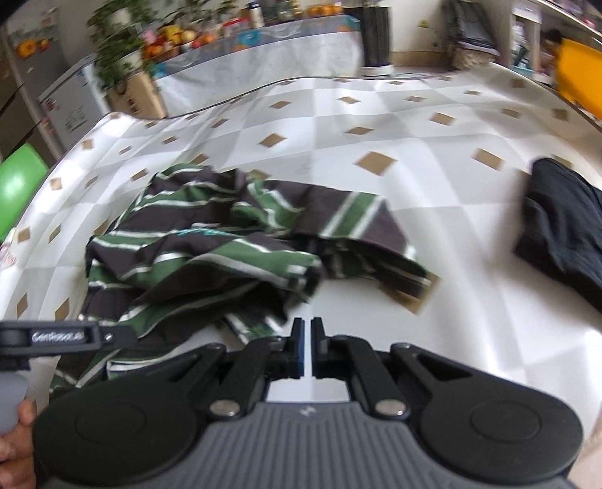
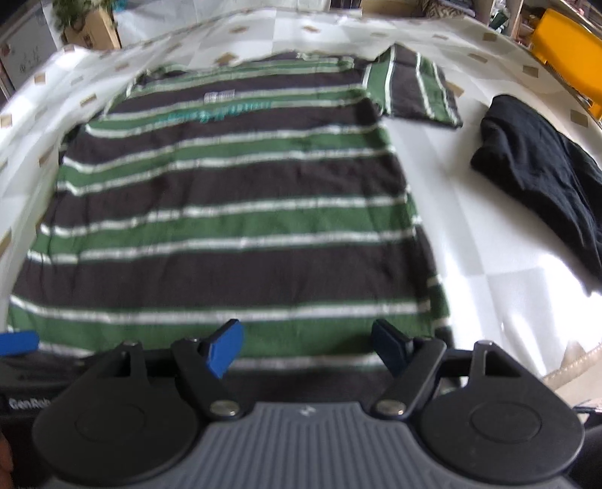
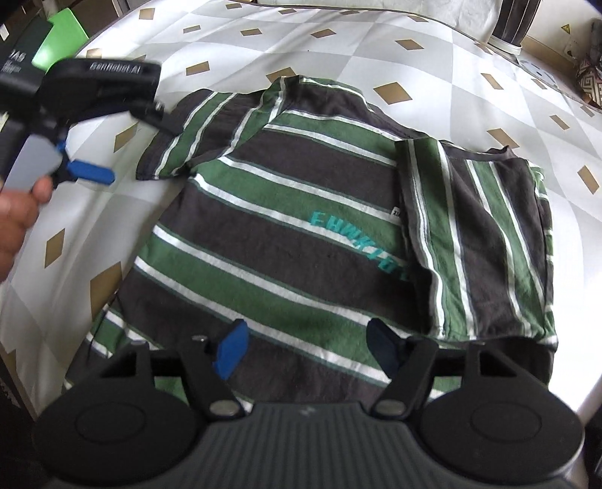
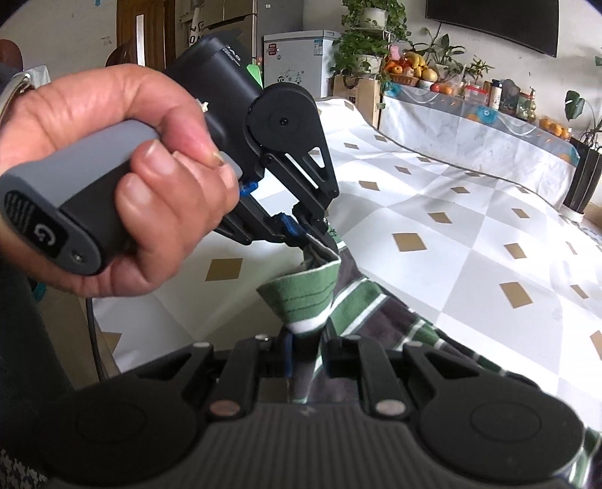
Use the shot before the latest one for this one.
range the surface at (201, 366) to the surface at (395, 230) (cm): 17.1
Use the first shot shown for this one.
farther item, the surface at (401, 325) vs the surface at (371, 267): surface at (371, 267)
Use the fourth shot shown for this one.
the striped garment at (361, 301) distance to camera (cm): 27.4
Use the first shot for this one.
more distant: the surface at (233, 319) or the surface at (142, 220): surface at (142, 220)
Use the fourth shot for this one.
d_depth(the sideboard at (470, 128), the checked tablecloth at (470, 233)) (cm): 78.5
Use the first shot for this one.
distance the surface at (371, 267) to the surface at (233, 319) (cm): 12.9
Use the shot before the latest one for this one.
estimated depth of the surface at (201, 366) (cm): 7.4
